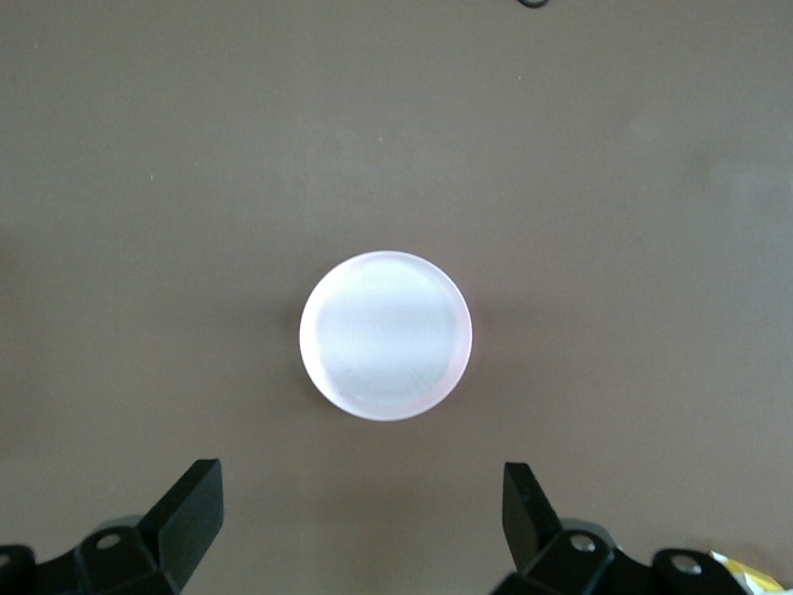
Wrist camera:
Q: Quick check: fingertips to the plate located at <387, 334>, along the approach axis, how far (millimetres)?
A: Something like 367 mm.
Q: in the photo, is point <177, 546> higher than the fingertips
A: No.
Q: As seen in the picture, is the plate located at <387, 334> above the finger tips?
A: Yes.
